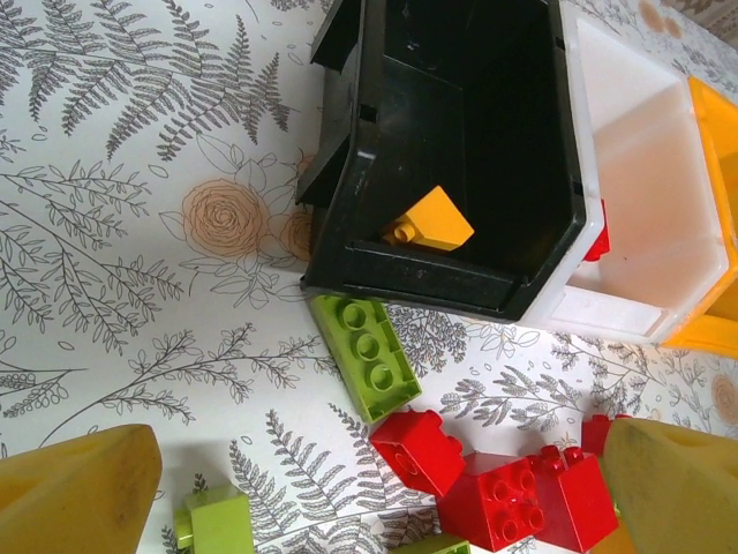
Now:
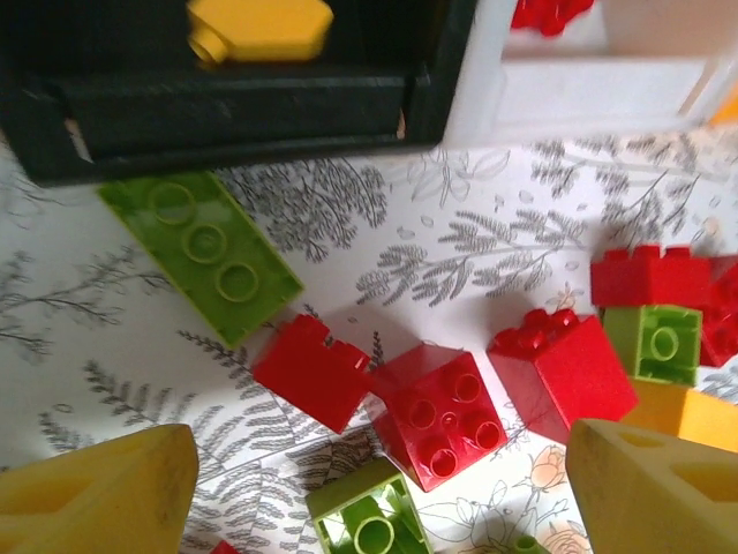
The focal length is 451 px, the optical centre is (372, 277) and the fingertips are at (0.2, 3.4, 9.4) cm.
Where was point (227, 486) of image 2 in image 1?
[336, 531]
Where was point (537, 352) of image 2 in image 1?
[558, 472]
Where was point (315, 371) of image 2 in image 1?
[435, 447]
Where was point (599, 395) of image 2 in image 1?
[595, 512]
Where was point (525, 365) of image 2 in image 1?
[548, 481]
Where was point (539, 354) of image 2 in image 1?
[560, 473]
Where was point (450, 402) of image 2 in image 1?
[516, 488]
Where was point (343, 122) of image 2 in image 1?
[470, 296]
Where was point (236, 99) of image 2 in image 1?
[429, 270]
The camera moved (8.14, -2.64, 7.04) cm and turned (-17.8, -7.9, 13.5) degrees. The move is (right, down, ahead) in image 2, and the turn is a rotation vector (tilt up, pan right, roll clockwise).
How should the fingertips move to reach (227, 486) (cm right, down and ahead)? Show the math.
In image 1: (336, 531)
Lens distortion: small
With the camera's turn undone = (336, 531) rotated by (17.8, 7.9, -13.5) degrees = (437, 366)
Parallax in x = 437 - 227 = 210 px
Pixels from centre = 437 - 372 = 65 px
Depth = (focal length * move right - pixels from centre * move ahead) / parallax = (451 * 8.14 - 65 * 7.04) / 210 = (3671.14 - 457.6) / 210 = 3213.54 / 210 = 15.3 cm
Right of the camera = (x - centre x) * depth / focal length = (227 - 372) * 15.3 / 451 = -4.9 cm
Down from the camera = (y - centre y) * depth / focal length = (486 - 277) * 15.3 / 451 = 7.1 cm
From the fingertips = (right, down, depth) - fingertips = (-4.9, 7.1, 15.3) - (0.2, 3.4, 9.4) = (-5.1, 3.7, 5.9) cm
Would closing now pinch that exact spot? no
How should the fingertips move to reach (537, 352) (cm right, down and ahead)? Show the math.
In image 1: (558, 472)
Lens distortion: small
With the camera's turn undone = (558, 472) rotated by (17.8, 7.9, -13.5) degrees = (645, 275)
Parallax in x = 645 - 537 = 108 px
Pixels from centre = 645 - 372 = 273 px
Depth = (focal length * move right - pixels from centre * move ahead) / parallax = (451 * 8.14 - 273 * 7.04) / 108 = (3671.14 - 1921.92) / 108 = 1749.22 / 108 = 16.2 cm
Right of the camera = (x - centre x) * depth / focal length = (537 - 372) * 16.2 / 451 = 5.9 cm
Down from the camera = (y - centre y) * depth / focal length = (352 - 277) * 16.2 / 451 = 2.7 cm
From the fingertips = (right, down, depth) - fingertips = (5.9, 2.7, 16.2) - (0.2, 3.4, 9.4) = (5.7, -0.7, 6.8) cm
Would closing now pinch that exact spot? no
